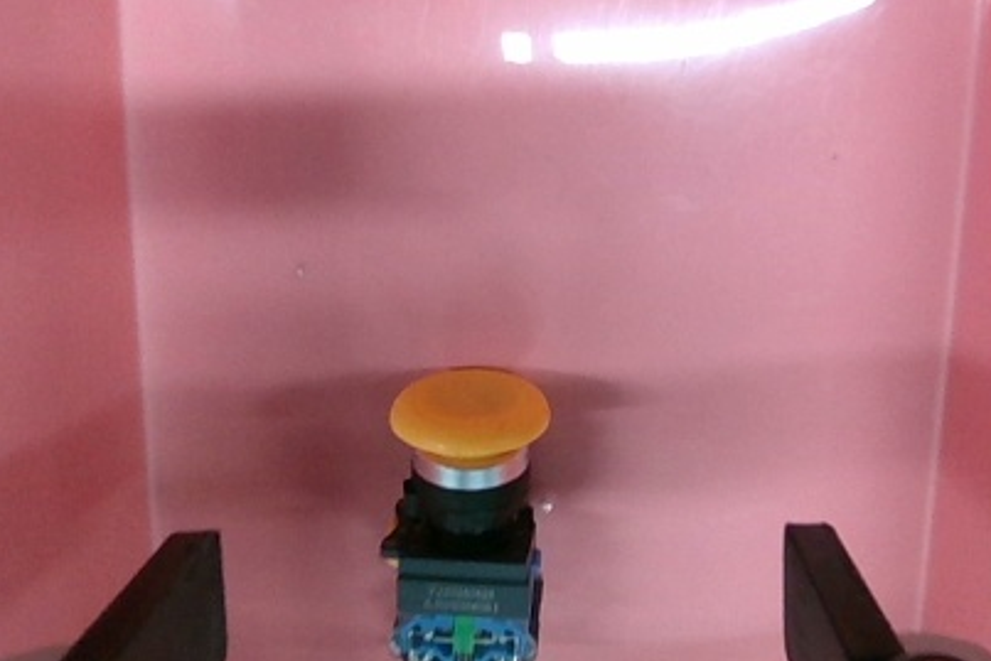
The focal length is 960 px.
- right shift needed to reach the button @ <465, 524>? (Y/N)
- N
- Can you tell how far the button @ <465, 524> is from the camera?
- Around 22.9 centimeters.
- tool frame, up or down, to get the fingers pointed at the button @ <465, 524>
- Down.
